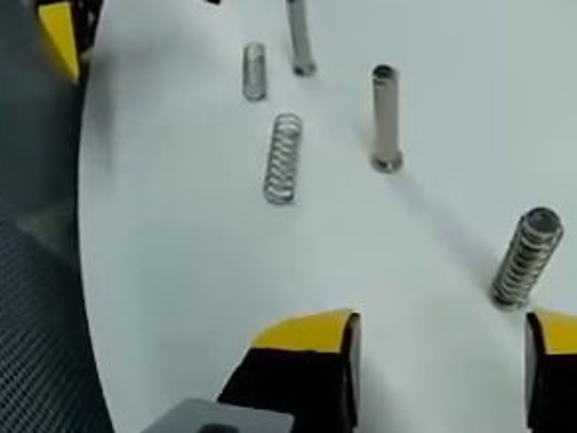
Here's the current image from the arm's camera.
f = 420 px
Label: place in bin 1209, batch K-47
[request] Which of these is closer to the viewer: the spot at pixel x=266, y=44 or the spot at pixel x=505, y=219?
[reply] spot at pixel x=505, y=219
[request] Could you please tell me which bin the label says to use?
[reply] Bin 1209
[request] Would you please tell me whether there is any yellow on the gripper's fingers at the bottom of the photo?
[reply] Yes, there is.
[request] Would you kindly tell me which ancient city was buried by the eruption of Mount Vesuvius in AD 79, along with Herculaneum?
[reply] Pompeii
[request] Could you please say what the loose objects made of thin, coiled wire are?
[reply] They are metal coil springs.
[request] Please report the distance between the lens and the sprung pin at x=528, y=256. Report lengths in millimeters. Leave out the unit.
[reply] 124
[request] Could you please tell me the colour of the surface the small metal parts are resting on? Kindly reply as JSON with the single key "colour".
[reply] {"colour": "white"}
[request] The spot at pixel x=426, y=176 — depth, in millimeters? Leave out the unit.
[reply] 203
